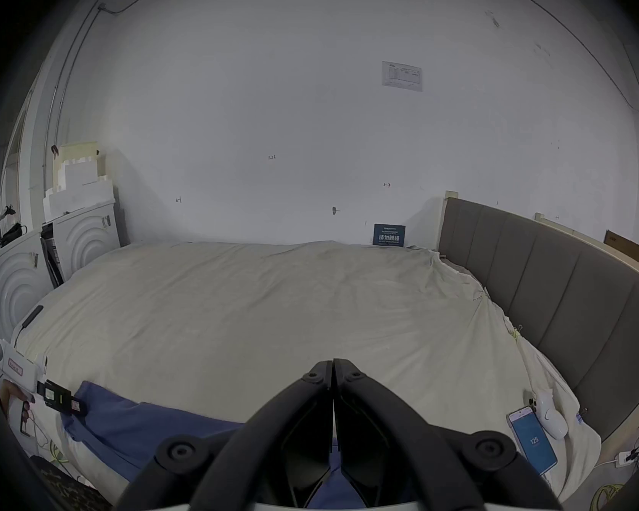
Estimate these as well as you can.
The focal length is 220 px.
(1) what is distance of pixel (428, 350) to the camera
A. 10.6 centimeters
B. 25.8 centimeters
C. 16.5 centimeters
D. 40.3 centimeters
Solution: D
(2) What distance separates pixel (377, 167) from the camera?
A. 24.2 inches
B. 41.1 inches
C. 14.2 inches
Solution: B
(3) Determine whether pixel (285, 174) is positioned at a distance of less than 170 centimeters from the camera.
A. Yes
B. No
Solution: A
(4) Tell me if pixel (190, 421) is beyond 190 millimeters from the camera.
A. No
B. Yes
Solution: B
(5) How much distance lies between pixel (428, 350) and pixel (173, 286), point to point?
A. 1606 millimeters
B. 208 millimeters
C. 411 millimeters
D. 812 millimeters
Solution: D
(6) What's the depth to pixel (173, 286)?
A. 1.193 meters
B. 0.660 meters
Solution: B
